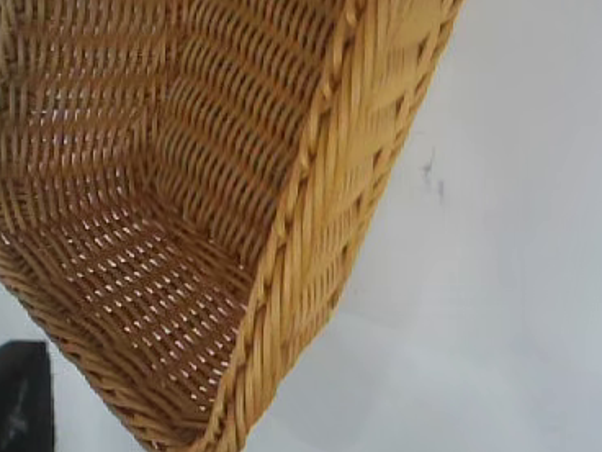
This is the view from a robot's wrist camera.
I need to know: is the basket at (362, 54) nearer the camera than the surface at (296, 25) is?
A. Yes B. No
A
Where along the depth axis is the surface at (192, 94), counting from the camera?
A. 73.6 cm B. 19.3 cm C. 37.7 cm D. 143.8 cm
C
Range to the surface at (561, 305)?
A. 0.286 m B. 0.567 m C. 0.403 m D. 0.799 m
A
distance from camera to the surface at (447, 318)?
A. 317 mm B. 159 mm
A
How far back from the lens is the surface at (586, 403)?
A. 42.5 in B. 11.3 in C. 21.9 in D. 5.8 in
B
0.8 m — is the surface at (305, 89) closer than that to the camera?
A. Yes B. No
A
